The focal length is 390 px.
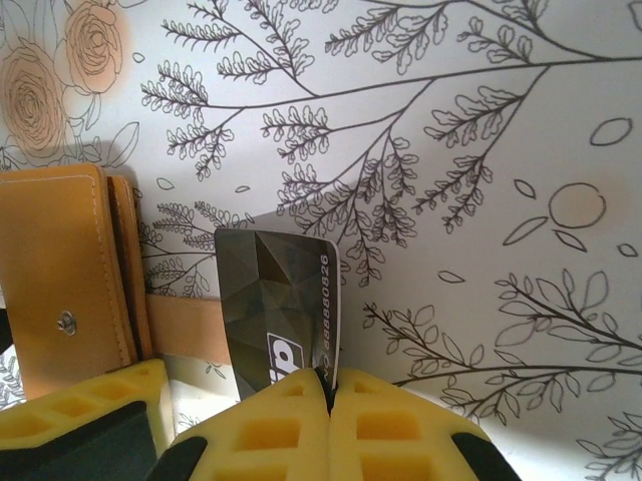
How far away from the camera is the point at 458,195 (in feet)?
0.270

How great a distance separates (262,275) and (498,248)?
2.21 inches

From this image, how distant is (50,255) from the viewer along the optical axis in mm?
129

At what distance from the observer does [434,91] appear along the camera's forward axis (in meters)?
0.080

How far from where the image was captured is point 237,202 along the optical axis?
4.28 inches

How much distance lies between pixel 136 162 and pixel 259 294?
60mm

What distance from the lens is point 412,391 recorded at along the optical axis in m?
0.097

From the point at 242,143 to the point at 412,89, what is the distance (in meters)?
0.046

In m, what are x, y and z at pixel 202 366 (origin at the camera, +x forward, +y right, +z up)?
(0.131, -0.041, -0.042)

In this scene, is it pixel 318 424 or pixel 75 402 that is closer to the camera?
pixel 318 424

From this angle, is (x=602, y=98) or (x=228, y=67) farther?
(x=228, y=67)

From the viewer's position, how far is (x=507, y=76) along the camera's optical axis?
0.241 feet

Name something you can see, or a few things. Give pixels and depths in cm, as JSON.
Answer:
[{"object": "dark grey credit card", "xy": [277, 312], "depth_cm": 10.0}, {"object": "card holder", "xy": [61, 272], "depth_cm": 12.9}]

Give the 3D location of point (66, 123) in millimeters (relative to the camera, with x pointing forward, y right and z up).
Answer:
(134, -89, 40)

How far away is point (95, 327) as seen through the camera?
0.419 feet

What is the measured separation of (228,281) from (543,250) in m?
0.079

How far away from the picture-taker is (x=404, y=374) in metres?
0.097

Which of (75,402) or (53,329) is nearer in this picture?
(75,402)
